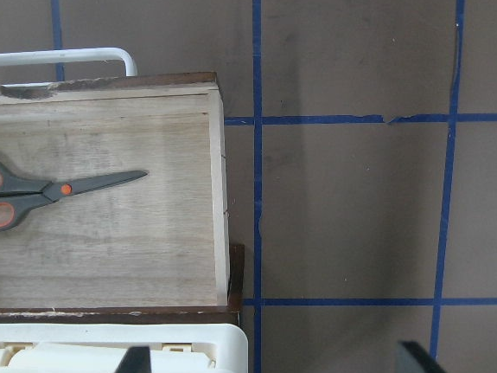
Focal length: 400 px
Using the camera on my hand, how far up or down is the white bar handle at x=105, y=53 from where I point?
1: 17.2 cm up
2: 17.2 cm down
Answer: 1
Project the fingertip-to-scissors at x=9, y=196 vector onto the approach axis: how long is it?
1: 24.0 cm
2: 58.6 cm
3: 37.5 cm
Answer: 1
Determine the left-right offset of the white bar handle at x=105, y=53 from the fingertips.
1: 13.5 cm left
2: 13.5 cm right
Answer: 1
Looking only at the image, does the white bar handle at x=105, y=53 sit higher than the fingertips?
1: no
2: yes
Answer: 2
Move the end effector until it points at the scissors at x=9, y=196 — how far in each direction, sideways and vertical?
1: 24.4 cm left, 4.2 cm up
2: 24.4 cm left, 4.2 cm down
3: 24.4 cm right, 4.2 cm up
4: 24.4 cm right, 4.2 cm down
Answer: 1
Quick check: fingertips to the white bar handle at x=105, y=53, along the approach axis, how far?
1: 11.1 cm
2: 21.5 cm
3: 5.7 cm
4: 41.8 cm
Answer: 2
